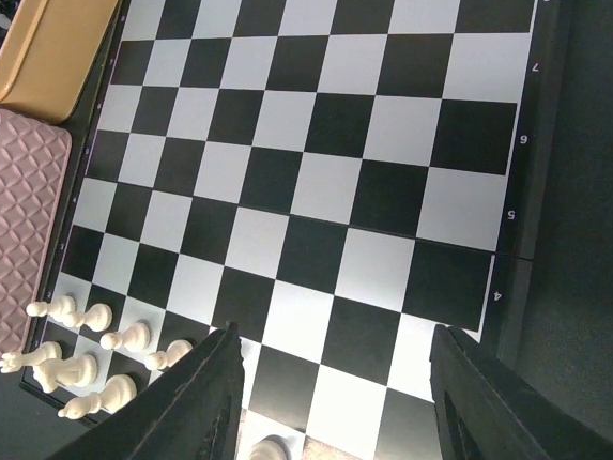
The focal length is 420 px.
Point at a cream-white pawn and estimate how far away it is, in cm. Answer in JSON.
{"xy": [118, 393], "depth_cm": 22.0}
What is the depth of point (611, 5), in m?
0.179
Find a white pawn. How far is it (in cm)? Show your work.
Pixel: (155, 361)
Edges: (146, 368), (189, 344)
Apparent size = sqrt((189 - 146)**2 + (368 - 344)**2) = 49 px
Actual size ~ 2.3 cm
Depth = focal length * actual size / apparent size = 420 * 2.3 / 49 = 19.7 cm
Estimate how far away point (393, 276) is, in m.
0.182
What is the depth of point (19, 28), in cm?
26.8
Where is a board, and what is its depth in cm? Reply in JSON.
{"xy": [310, 170], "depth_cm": 20.7}
